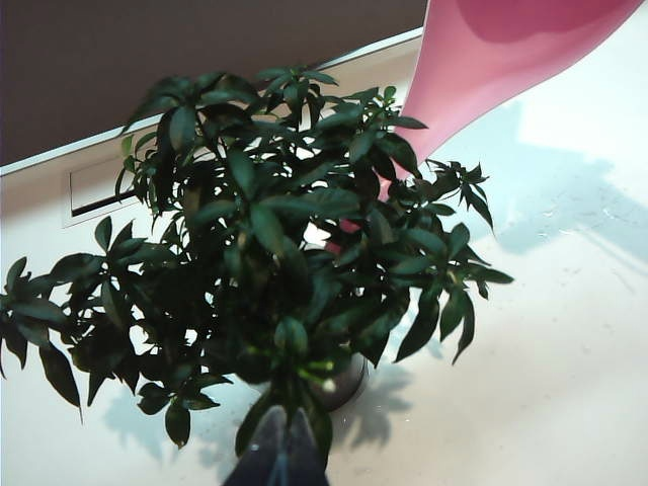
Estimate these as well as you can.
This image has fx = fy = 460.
Checking: how far is point (6, 32) from point (383, 41)?
1. 102.8 centimetres
2. 52.1 centimetres
-> 2
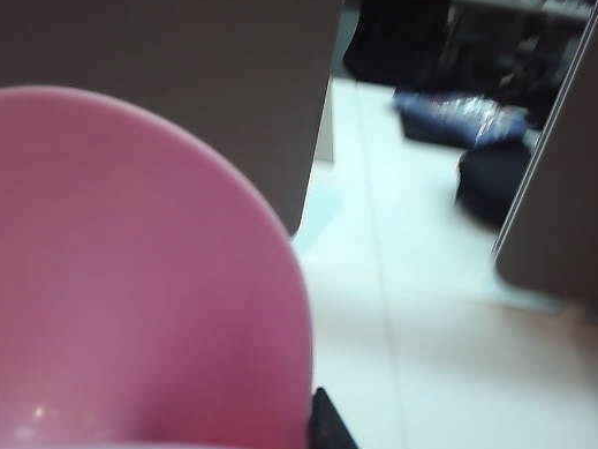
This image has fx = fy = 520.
Checking: how far is point (416, 402) from point (564, 444)?
1. 3.2 centimetres
2. 6.1 centimetres
3. 21.9 centimetres
4. 11.6 centimetres
-> 4
